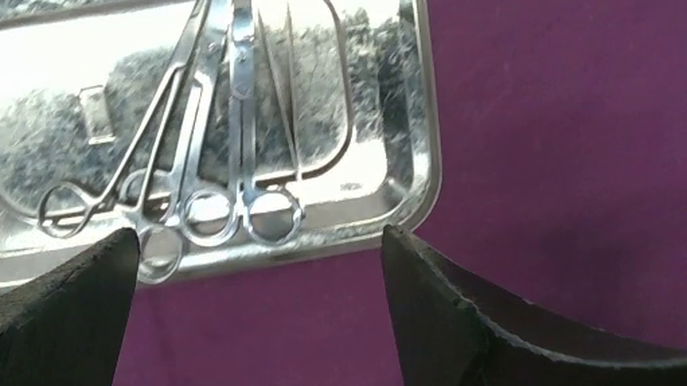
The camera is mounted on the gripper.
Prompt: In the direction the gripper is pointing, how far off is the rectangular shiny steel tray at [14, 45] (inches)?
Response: Approx. 4.2 inches

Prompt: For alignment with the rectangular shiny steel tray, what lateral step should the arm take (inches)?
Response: Left: 4.4 inches

